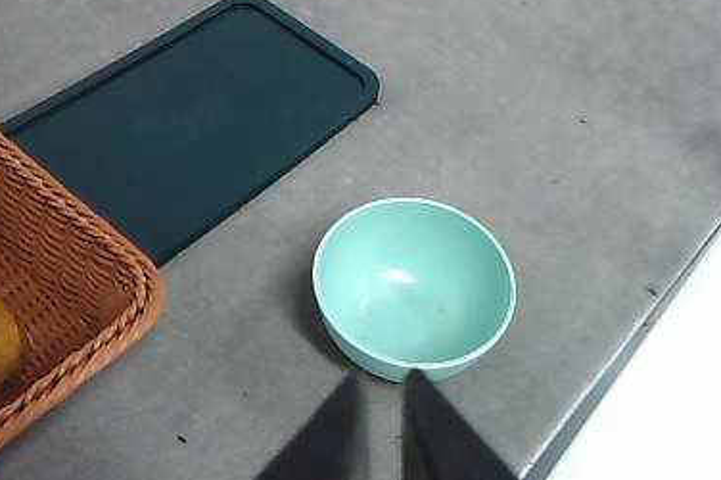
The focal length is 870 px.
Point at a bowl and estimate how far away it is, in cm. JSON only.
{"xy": [415, 287], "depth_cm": 56.3}
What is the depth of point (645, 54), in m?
0.76
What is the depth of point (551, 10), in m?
0.79
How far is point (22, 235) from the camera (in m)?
0.53
